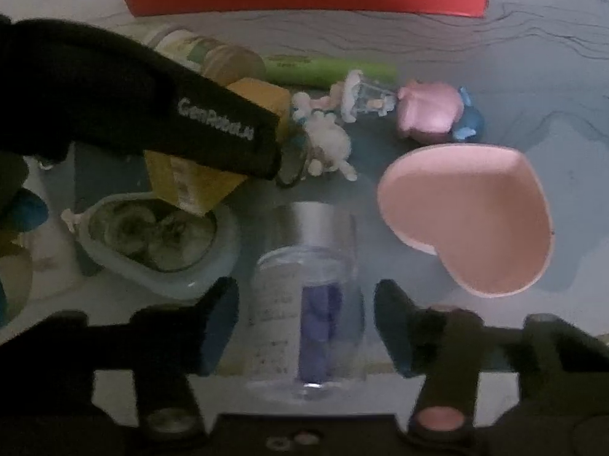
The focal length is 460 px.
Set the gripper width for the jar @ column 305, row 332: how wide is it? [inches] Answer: 1.4 in
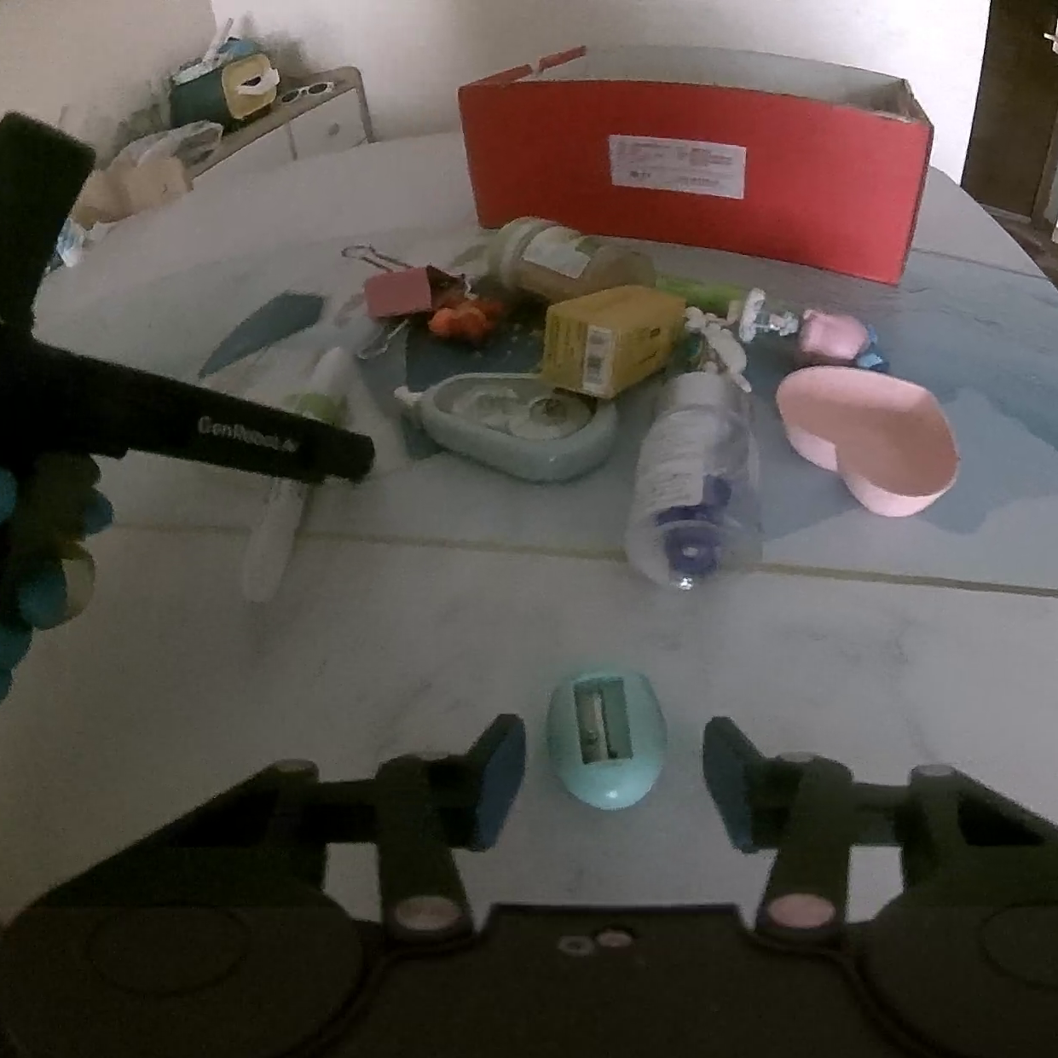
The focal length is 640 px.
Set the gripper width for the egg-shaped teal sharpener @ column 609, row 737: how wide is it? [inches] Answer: 1.1 in
